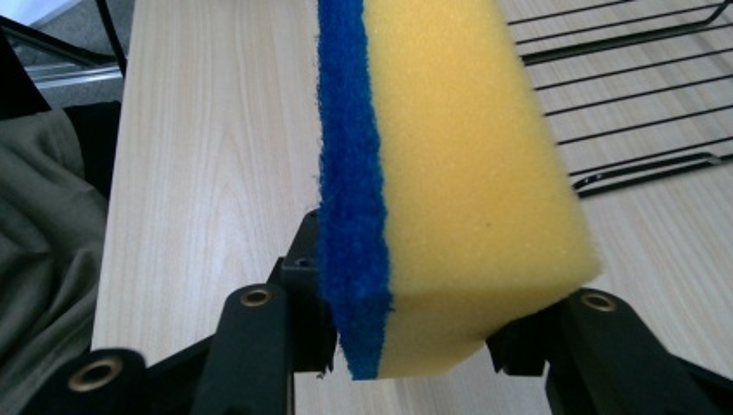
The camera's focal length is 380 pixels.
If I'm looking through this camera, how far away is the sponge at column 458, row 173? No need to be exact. 5 cm
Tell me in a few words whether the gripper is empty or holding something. Holding something
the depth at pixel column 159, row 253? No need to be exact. 20 cm
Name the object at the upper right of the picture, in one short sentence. It is a black wire rack.
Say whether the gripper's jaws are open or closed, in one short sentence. The gripper's jaws are open, spread apart on either side of a sponge.
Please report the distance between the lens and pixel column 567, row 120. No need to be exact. 23 cm
